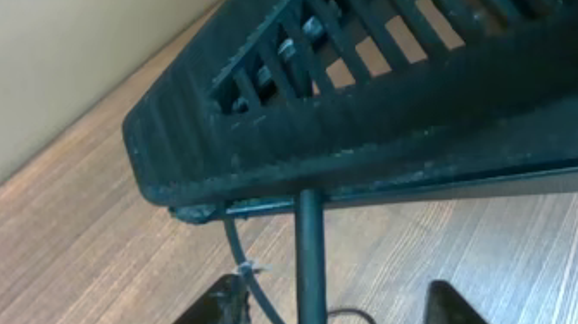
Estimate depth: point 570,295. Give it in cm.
51.2 centimeters or so.

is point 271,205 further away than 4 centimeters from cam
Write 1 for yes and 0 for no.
1

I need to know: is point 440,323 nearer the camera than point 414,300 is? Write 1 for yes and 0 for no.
1

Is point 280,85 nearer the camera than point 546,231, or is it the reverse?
Closer: point 280,85

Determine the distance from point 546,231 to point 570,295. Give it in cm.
It comes to 6.8 centimeters.

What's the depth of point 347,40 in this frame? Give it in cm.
Somewhere near 7.6 centimeters.

